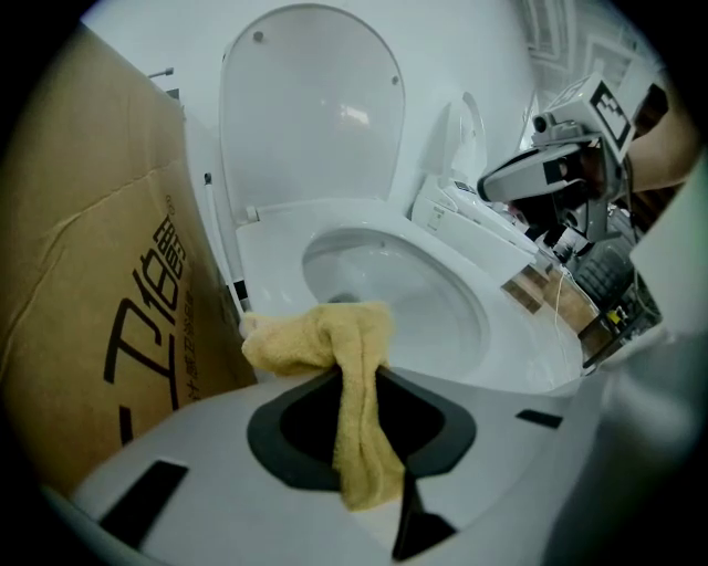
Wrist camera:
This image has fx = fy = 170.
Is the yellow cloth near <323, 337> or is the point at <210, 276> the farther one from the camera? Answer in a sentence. Comparing how far the yellow cloth near <323, 337> and the point at <210, 276> are from the camera, the farther is the point at <210, 276>.
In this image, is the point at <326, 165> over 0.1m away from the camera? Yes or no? Yes.
